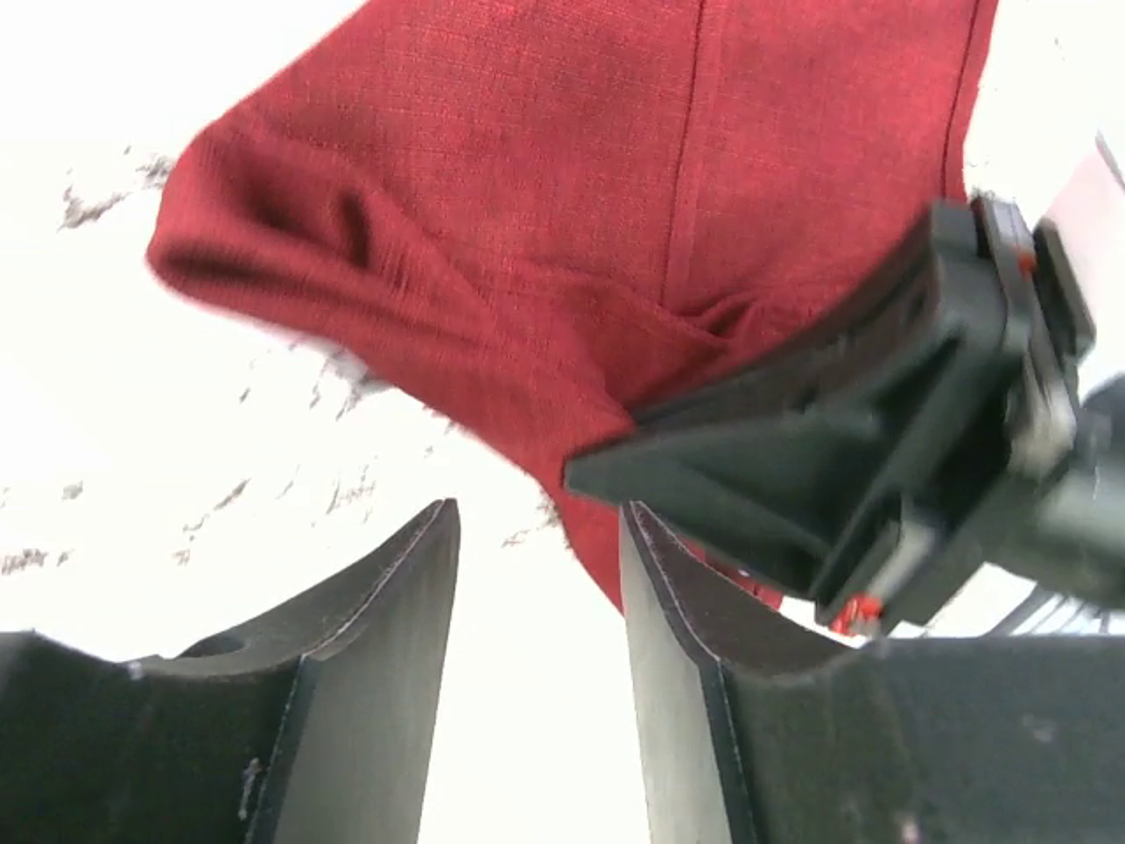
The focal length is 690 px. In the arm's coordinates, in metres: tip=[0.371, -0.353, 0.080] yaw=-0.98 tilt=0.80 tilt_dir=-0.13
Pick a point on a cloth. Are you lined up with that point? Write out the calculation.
Cloth: pixel (556, 211)
Where the gripper would land if lowered straight down: (425, 443)
Error right in the picture ≈ 0.042 m
Error up in the picture ≈ 0.063 m
Picture right, in the arm's axes = (cos(yaw), sin(yaw)) = (cos(-0.98), sin(-0.98)) = (0.557, -0.830)
Picture up, in the arm's axes = (-sin(yaw), cos(yaw)) = (0.830, 0.557)
Move = error right · picture right + error up · picture up = 0.042 · (0.557, -0.830) + 0.063 · (0.830, 0.557) = (0.076, 0.000) m
New position = tip + move = (0.371, -0.353) + (0.076, 0.000) = (0.447, -0.353) m
Length of the move = √(0.076² + 0.000²) = 0.076 m
Lined up (within 0.02 m)? 0.076 ≥ 0.02, so no
